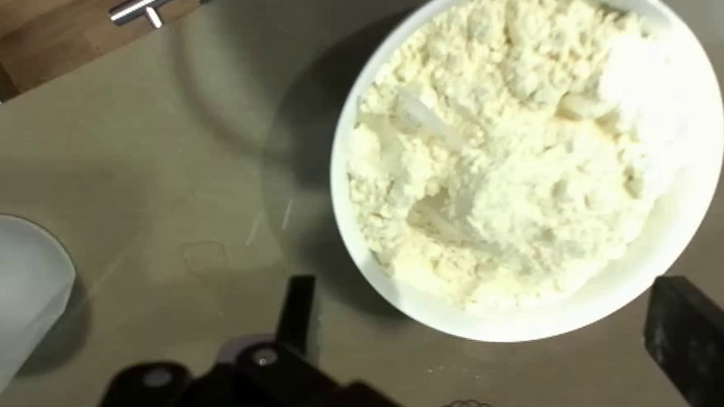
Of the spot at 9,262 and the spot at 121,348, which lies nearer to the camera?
the spot at 9,262
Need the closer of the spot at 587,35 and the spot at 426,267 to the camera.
the spot at 587,35
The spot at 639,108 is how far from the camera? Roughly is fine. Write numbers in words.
ten inches
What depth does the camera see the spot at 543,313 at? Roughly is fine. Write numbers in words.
eleven inches
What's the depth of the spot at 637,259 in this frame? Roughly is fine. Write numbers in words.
eleven inches
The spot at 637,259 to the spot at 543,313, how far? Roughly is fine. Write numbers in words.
two inches
